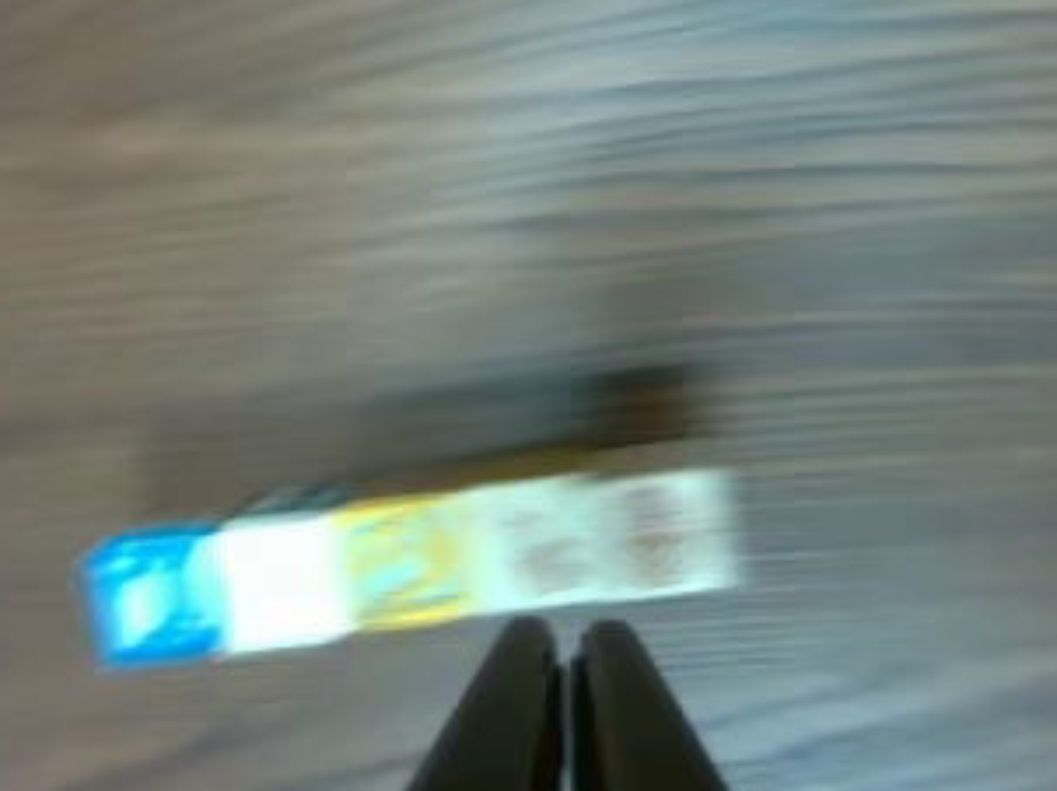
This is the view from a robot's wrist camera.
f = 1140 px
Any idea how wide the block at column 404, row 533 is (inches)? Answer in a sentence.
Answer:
The real width of the block at column 404, row 533 is roughly 1.1in.
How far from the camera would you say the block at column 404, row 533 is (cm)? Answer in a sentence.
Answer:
The block at column 404, row 533 lies at roughly 26.4cm from the camera.
